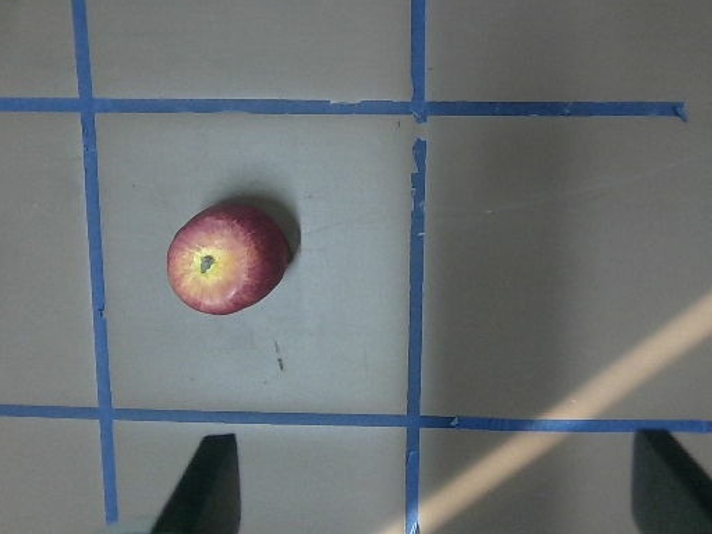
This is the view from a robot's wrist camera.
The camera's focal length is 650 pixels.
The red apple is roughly 3.2 inches across.
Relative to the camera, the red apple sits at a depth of 16.6 inches.
